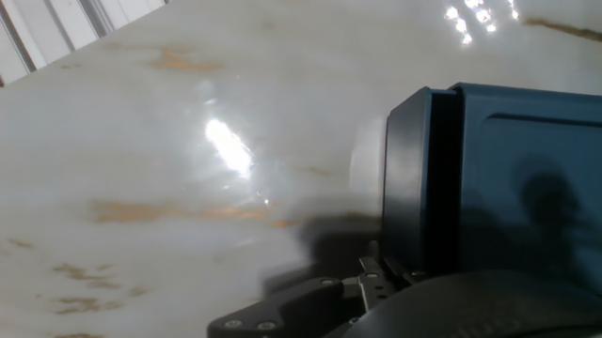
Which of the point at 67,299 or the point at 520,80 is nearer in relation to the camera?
the point at 67,299

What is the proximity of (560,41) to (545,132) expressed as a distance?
14.0cm

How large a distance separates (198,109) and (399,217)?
0.454ft

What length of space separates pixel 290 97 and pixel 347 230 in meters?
0.092

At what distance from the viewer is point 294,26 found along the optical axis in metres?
0.272

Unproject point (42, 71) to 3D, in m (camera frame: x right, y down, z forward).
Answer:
(-0.157, -0.059, 0.254)

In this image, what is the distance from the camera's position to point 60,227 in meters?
0.251

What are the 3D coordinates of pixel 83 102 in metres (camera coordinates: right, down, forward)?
(-0.134, -0.041, 0.256)

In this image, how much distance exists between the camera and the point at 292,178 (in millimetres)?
268

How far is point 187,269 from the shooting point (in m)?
0.258

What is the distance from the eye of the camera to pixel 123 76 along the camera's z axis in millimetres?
259

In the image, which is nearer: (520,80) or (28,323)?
(28,323)

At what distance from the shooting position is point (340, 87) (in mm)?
274

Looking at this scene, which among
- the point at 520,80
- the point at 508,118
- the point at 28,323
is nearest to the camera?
the point at 508,118

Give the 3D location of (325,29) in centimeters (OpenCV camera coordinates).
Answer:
(1.2, -9.1, 27.4)

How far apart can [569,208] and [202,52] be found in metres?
0.217

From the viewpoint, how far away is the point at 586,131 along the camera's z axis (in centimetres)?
19.5

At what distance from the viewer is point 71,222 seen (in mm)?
252

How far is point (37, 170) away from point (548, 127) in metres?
0.274

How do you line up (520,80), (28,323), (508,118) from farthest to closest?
(520,80) → (28,323) → (508,118)

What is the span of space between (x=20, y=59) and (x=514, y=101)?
273mm

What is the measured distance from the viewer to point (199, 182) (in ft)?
0.858

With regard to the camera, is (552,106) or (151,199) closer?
(552,106)
